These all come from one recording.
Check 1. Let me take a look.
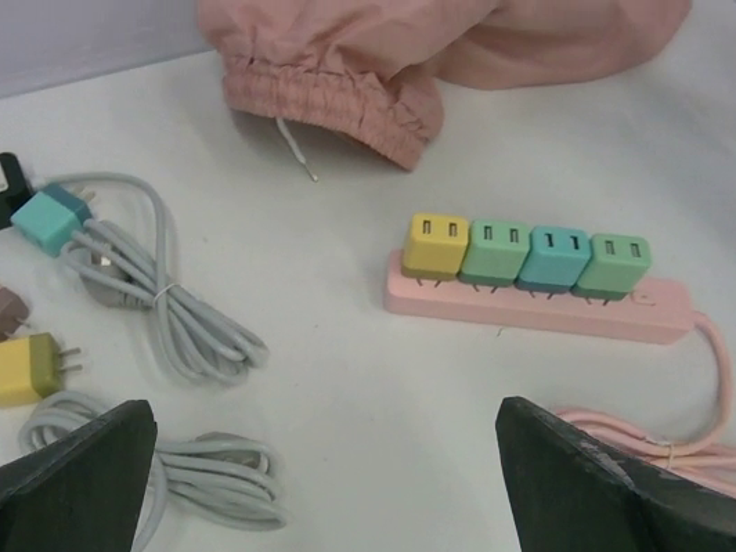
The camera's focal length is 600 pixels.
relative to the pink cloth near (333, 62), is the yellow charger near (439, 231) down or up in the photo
Down
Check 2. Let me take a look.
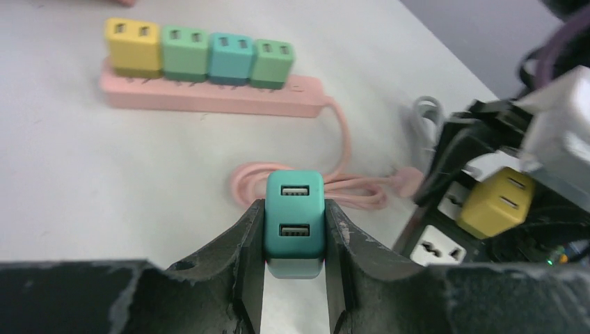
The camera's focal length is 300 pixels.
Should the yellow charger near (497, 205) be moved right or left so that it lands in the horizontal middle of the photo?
Left
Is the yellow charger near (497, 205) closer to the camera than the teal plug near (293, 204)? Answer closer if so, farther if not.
Farther
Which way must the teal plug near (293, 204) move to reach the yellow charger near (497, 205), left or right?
Right
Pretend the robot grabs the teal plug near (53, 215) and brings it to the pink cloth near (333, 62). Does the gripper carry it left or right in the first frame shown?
Right
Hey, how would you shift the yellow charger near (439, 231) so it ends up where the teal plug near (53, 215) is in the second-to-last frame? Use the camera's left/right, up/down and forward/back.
Left: 28.5 cm; up: 2.1 cm; forward: 4.6 cm
